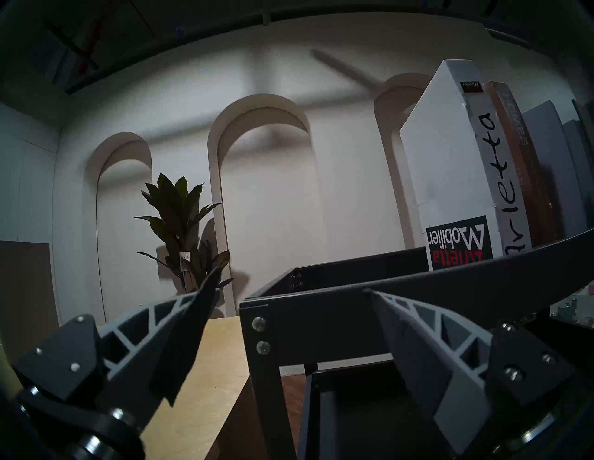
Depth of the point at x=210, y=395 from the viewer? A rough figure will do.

It's about 0.27 metres away.

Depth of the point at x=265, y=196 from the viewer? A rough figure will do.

It's about 1.80 metres away.

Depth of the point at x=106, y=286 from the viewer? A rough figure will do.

It's about 1.82 metres away.

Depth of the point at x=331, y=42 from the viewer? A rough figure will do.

It's about 1.70 metres away.

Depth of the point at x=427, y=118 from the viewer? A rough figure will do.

It's about 0.27 metres away.

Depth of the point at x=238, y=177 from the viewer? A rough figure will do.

It's about 1.84 metres away.

